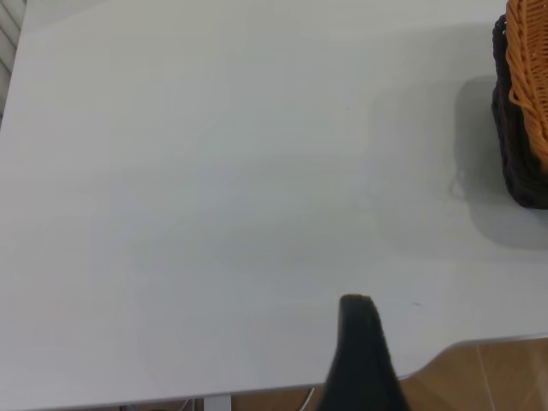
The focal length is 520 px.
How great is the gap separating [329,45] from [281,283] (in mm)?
302

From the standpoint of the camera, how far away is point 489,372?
121.8 cm

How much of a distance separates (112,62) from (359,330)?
599 mm

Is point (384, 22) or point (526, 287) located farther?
point (384, 22)

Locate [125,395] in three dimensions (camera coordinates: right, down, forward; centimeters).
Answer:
(-13.3, 15.9, 45.7)

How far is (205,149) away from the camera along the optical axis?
56.9cm

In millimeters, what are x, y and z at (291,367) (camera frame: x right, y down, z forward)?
(10, 137, 462)

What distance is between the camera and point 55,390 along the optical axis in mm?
462

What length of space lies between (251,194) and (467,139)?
0.777 feet

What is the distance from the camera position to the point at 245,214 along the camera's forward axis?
53.2 centimetres

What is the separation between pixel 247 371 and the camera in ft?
1.515

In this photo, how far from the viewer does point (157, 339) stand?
478 millimetres

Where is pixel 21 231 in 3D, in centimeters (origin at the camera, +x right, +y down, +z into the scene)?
(-26.0, 2.0, 53.4)

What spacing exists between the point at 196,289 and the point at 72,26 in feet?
1.269

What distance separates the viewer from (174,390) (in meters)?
0.457

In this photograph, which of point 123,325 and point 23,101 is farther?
point 23,101

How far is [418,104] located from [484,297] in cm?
22.4

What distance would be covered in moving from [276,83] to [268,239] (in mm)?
196

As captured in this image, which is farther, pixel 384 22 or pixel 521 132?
pixel 384 22

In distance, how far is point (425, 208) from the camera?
526 mm

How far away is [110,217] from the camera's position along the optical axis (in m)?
0.536
